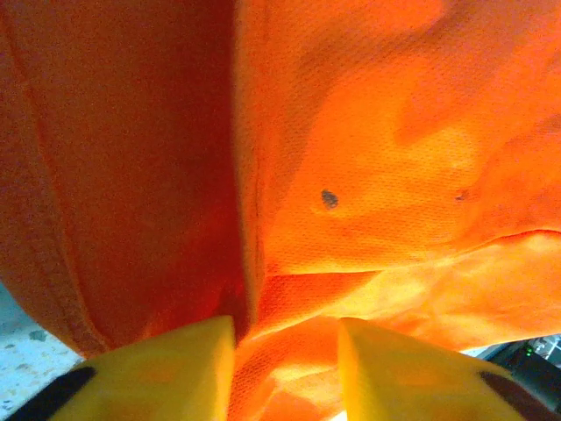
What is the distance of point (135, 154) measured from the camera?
8.1 cm

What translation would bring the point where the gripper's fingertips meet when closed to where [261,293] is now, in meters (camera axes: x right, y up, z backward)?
(-0.007, 0.007, -0.017)

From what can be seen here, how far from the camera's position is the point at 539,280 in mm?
200

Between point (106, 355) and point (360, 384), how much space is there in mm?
52

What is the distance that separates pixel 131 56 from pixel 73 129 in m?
0.020

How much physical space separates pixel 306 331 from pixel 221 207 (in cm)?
7.0

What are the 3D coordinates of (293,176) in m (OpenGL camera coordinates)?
(0.004, 0.010, -0.100)

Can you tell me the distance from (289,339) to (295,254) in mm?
43

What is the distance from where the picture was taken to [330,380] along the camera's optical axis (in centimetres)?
15.7

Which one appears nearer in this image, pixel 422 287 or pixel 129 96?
pixel 129 96

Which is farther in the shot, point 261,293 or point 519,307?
point 519,307

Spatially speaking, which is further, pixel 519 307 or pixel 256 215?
pixel 519 307

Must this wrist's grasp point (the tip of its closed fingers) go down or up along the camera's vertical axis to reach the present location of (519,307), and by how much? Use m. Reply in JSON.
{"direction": "down", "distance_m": 0.027}

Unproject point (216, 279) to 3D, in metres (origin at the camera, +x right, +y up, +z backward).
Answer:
(-0.019, -0.021, -0.102)

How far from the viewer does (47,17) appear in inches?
2.46

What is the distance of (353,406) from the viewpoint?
0.252 feet

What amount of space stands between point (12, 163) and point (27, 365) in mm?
56

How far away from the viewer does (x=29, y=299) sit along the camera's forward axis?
0.079m

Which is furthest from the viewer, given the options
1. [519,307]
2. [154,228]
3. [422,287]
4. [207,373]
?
[519,307]

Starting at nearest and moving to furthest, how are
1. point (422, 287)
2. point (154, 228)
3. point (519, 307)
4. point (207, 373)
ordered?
point (207, 373)
point (154, 228)
point (422, 287)
point (519, 307)

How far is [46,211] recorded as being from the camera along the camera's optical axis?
0.075 meters

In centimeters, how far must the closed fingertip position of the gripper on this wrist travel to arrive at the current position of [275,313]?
2.1

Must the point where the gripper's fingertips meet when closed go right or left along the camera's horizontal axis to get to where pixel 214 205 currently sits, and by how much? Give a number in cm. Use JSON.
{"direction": "left", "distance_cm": 2.0}

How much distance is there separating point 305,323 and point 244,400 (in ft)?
0.119

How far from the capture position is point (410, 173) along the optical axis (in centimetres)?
10.7

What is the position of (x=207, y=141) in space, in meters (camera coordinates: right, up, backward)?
(-0.019, 0.018, -0.089)

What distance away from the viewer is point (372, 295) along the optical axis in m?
0.149
